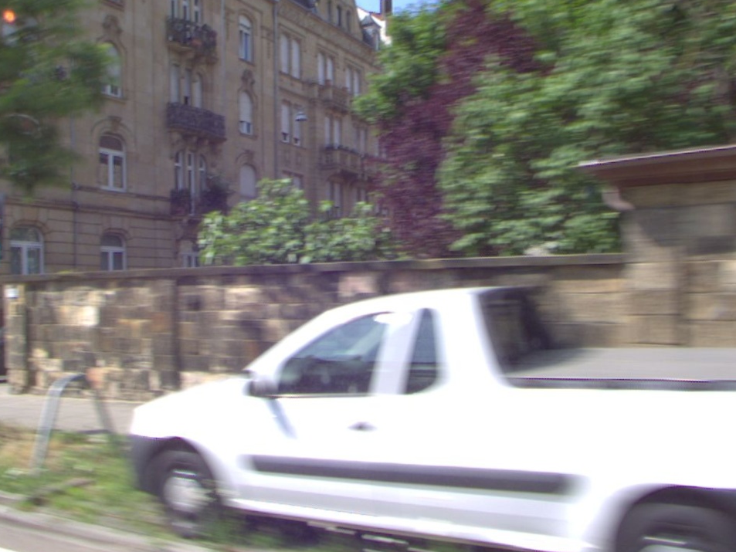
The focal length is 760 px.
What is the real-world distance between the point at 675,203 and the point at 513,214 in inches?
123

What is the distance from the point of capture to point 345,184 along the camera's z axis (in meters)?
45.3

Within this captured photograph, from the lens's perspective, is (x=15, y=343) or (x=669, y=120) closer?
(x=669, y=120)

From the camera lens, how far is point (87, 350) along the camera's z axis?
10.9 m

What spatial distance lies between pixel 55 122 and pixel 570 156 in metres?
5.81

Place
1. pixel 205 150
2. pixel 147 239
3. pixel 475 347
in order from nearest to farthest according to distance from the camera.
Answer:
pixel 475 347, pixel 147 239, pixel 205 150

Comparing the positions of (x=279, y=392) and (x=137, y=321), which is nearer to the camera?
(x=279, y=392)

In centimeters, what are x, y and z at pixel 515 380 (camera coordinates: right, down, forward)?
(72, 50, 383)

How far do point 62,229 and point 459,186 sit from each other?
20486 mm

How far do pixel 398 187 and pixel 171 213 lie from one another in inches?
784

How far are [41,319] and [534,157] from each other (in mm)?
7874

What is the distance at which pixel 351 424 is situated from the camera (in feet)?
13.7

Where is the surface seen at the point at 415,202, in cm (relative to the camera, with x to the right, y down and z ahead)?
(88, -133, 1455)

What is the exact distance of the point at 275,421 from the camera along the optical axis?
4.43 m

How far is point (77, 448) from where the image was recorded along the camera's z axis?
23.7 feet

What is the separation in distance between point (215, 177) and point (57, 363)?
79.1 feet

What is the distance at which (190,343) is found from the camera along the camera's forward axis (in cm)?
1004

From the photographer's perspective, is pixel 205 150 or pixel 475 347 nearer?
pixel 475 347

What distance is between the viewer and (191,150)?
33.4 meters

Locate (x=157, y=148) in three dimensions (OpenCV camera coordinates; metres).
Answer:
(-8.93, -5.16, 31.59)

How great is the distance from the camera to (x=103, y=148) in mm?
29262

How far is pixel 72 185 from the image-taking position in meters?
8.82

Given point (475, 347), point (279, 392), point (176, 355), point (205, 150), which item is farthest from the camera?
point (205, 150)
